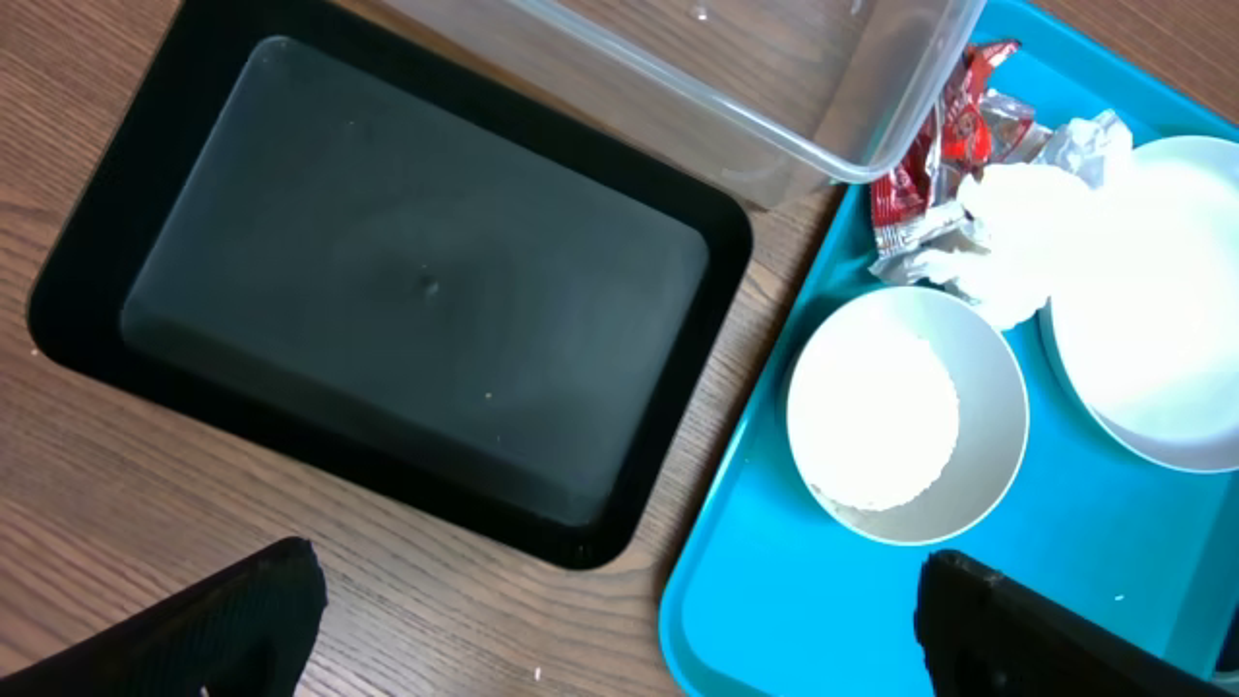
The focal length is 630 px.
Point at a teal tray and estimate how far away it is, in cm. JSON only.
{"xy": [1112, 529], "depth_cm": 35.4}
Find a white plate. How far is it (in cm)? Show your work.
Position in the image: (1143, 322)
Endpoints: (1140, 150), (1140, 454)
Size in pixels = 454 - 150 = 304 px
Physical size ~ 17.0 cm
Depth = focal length * physical size / size in pixels = 630 * 17.0 / 304 = 35.2 cm
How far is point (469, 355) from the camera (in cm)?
31.3
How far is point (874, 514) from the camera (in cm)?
32.1
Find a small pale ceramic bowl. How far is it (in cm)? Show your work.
Position in the image: (918, 310)
Endpoints: (821, 503), (993, 331)
Size in pixels = sqrt((993 - 821)**2 + (503 - 331)**2) = 243 px
Physical size ~ 11.9 cm
Depth = focal length * physical size / size in pixels = 630 * 11.9 / 243 = 30.9 cm
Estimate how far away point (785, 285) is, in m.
0.337
